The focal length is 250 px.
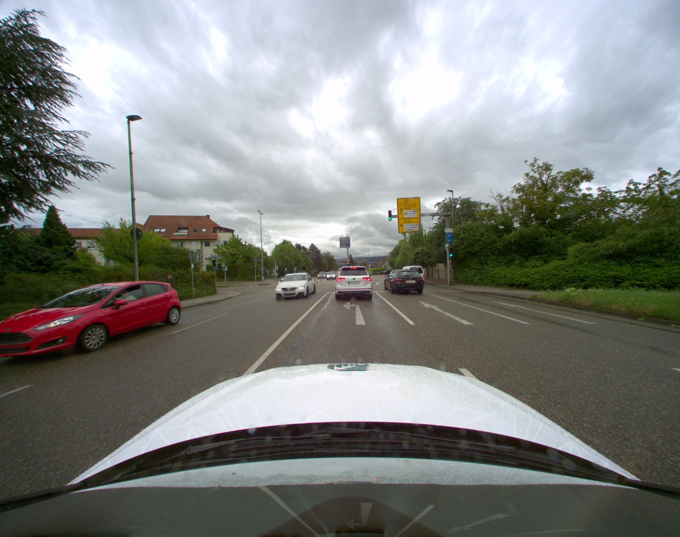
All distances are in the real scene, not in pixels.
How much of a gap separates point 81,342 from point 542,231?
2335cm

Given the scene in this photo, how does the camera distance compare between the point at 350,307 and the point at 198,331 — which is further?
the point at 350,307

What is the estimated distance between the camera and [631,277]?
12114mm

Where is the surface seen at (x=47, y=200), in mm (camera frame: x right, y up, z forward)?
(-11578, 2552, 9917)

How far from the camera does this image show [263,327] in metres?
6.85

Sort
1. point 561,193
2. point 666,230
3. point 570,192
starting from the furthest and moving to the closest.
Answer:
point 570,192 > point 561,193 > point 666,230

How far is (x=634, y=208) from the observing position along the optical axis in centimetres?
1445

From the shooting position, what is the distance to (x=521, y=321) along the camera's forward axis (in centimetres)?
692

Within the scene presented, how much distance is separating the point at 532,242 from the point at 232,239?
47632 millimetres

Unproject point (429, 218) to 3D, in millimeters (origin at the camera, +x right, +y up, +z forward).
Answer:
(7307, 4141, 22039)

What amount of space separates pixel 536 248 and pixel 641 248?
7950 millimetres

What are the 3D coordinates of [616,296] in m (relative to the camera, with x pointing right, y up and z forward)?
(8.90, -0.94, 8.35)

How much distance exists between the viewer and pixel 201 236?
52681 millimetres

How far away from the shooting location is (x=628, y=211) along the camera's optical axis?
1600cm

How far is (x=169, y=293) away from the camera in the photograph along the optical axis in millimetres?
7976

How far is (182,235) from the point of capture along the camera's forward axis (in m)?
51.7

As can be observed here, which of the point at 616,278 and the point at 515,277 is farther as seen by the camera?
the point at 515,277

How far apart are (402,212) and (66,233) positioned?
25135mm

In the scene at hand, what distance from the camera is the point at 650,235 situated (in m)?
11.3

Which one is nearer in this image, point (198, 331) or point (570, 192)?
point (198, 331)

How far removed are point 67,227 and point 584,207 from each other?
116 ft

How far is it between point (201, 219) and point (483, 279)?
58.0 metres

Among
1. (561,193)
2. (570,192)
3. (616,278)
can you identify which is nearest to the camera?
(616,278)
